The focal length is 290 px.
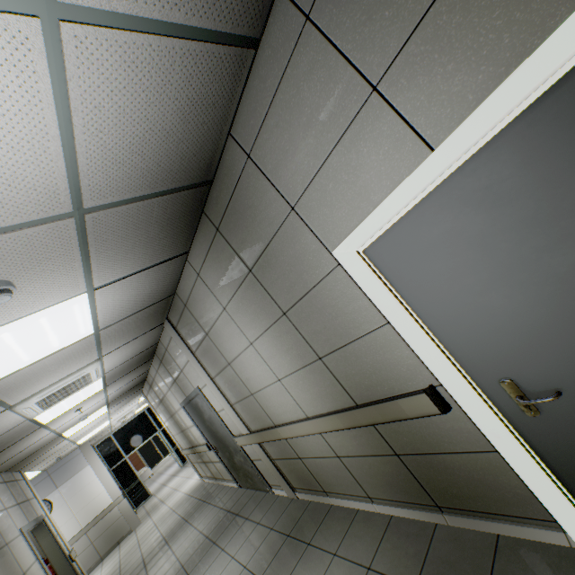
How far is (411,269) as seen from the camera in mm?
1566

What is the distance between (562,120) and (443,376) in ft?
4.34

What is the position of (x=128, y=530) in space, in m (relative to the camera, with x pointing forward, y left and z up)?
(9.42, 5.23, -7.96)

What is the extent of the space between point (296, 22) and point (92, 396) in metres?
6.46

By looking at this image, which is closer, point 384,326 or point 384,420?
point 384,326

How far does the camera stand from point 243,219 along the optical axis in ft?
7.63

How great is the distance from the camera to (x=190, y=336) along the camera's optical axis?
421cm

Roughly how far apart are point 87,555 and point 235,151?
501 inches

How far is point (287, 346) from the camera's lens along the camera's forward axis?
269 centimetres

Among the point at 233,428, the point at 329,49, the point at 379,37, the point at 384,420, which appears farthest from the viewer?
the point at 233,428

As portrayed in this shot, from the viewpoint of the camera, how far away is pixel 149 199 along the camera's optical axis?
2.01 metres

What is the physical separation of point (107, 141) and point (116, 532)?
12.5m

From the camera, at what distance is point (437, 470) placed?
83.2 inches

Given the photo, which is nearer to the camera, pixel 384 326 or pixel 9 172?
pixel 9 172

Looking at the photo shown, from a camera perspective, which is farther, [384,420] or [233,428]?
[233,428]

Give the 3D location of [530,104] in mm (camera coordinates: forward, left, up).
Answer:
(1019, -861, 648)

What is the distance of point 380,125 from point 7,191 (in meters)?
1.77

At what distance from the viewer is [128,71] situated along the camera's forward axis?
4.10 ft

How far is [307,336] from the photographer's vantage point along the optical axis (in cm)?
243

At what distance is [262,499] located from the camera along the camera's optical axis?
16.1 ft

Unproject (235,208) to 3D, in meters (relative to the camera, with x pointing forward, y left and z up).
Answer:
(2.33, 0.42, 0.64)

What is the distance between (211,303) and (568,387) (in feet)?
9.73

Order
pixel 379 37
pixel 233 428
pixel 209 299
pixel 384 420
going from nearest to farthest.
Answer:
pixel 379 37 < pixel 384 420 < pixel 209 299 < pixel 233 428
